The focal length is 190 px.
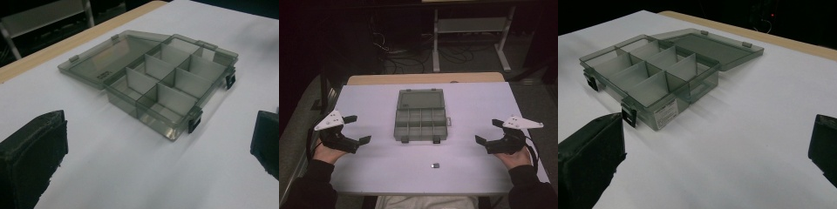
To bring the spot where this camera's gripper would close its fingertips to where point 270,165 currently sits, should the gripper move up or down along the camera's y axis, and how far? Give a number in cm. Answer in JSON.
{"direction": "down", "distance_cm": 1.8}

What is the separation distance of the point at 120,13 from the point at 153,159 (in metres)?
2.21

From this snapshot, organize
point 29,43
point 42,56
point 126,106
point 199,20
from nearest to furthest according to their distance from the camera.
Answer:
point 126,106 < point 42,56 < point 199,20 < point 29,43

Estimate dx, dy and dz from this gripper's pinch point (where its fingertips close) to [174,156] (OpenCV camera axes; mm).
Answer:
(34, 58, 126)

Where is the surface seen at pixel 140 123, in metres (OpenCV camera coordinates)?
(0.002, 0.029, 0.276)

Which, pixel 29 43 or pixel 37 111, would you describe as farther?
pixel 29 43

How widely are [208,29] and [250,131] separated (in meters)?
0.32

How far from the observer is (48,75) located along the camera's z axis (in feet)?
1.19

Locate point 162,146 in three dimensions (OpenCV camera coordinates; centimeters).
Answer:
(3.0, 5.6, 24.9)

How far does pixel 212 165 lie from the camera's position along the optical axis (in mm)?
229

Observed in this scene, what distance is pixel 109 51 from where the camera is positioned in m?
0.41

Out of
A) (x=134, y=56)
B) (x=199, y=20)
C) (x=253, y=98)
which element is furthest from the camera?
(x=199, y=20)

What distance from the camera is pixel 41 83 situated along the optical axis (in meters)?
0.35

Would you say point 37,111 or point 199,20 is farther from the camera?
point 199,20

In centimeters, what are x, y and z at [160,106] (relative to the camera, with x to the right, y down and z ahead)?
(3.3, 0.3, 29.4)

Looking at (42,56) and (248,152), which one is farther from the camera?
(42,56)

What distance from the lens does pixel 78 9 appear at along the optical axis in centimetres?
177.4

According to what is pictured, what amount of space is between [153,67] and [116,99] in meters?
0.09

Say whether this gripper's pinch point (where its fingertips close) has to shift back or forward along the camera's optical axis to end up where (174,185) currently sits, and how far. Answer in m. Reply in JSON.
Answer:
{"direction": "forward", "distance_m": 0.102}

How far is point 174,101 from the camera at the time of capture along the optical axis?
27.2 cm

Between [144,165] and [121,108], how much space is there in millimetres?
98

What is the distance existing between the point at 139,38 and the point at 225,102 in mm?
245

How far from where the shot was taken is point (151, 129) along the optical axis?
26.9 cm

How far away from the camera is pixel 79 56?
395 mm

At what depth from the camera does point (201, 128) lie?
0.27m

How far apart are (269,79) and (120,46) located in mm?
305

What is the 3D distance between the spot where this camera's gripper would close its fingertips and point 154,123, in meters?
0.15
